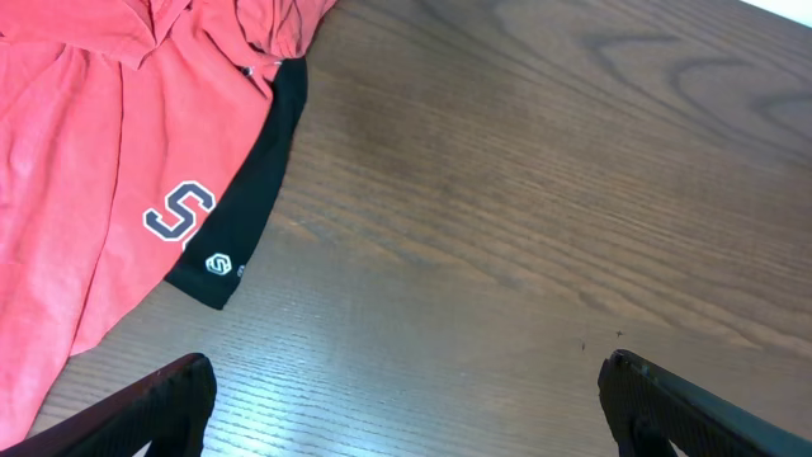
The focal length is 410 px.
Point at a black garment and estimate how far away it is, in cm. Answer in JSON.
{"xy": [207, 271], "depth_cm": 32.2}
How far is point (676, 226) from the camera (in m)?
0.404
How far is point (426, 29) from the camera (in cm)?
37.4
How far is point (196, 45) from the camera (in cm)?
30.7
